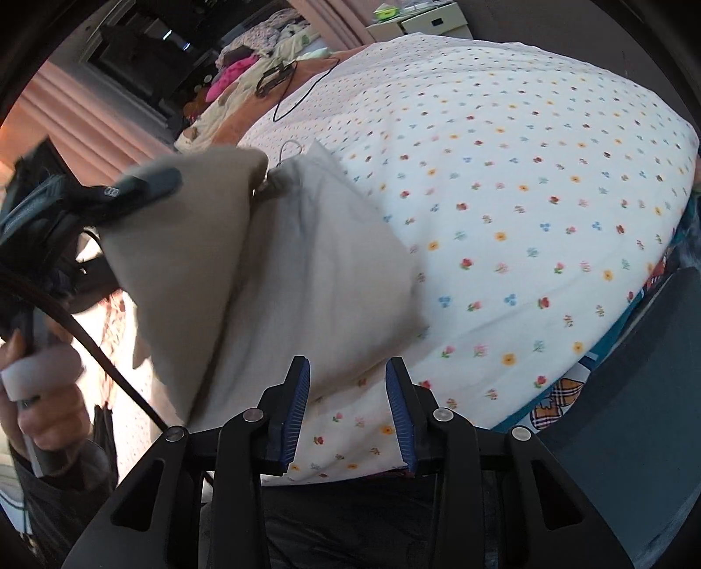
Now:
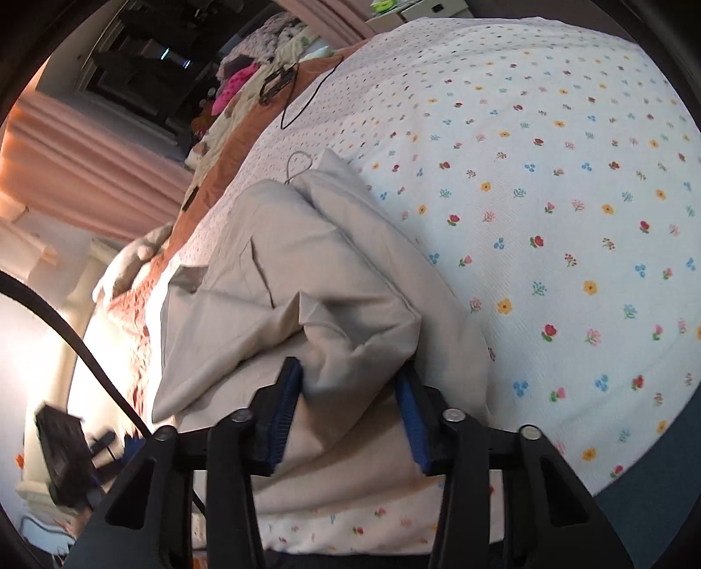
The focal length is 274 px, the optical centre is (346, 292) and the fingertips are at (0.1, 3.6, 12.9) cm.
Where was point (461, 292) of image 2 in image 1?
[404, 241]
